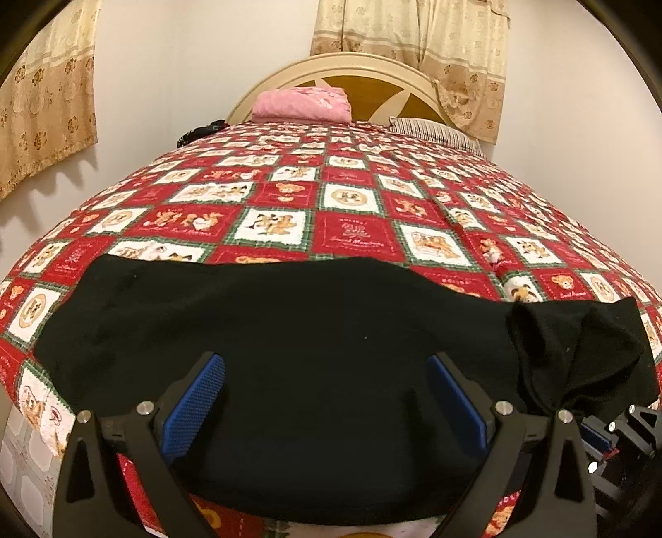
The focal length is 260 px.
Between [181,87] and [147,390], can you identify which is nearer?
[147,390]

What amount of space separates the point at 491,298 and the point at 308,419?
0.655 ft

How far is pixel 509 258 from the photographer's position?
0.820ft

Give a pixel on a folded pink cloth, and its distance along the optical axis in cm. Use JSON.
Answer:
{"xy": [302, 104], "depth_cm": 114.5}

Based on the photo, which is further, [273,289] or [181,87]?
[181,87]

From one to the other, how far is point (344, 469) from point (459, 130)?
2.022m

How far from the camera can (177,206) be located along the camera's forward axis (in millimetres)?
307

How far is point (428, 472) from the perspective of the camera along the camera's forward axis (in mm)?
83

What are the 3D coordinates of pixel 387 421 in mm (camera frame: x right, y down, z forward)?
(31, 67, 106)

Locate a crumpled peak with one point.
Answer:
(579, 352)

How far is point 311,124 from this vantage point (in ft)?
3.925

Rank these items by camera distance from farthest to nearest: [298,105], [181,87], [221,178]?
1. [181,87]
2. [298,105]
3. [221,178]

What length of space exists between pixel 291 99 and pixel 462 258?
1375 millimetres

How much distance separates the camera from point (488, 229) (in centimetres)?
31.8

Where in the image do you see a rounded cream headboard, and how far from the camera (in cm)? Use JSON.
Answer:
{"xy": [360, 68], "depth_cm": 125.0}

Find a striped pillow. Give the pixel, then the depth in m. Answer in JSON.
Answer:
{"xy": [435, 130], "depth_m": 1.231}

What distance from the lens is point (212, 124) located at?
145.9cm

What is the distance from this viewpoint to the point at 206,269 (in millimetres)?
173

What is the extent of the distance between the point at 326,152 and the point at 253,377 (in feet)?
1.839

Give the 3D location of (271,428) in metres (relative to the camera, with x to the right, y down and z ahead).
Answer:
(-0.024, 0.066, 0.100)

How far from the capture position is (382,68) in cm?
123.0
